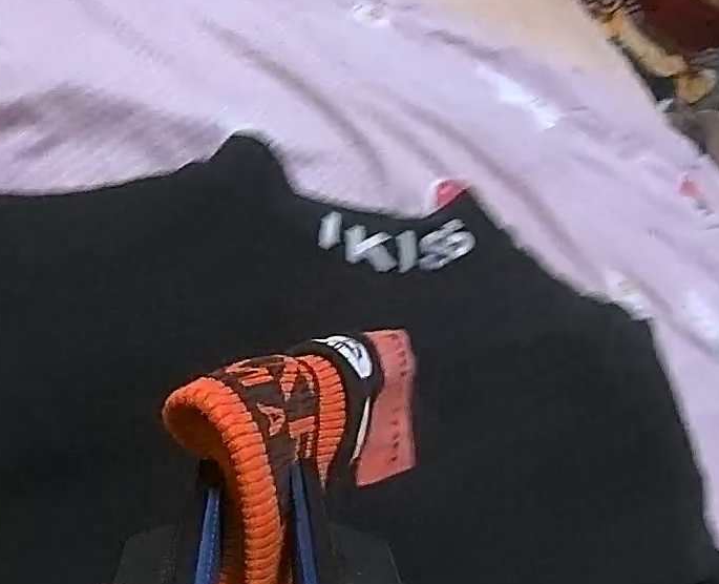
Question: How far does the spot at 344,579 lie from the point of view of this shot?
Answer: 8.1 cm

Question: Calculate the distance from the spot at 555,234 to the spot at 614,555.
Answer: 22.0 cm

Question: Depth order question: does the spot at 555,234 come after the spot at 140,238 going away from the camera? Return a boolean.
Answer: true

Question: So how far away from us is the spot at 495,575 in this picture?
Answer: 21.5 cm

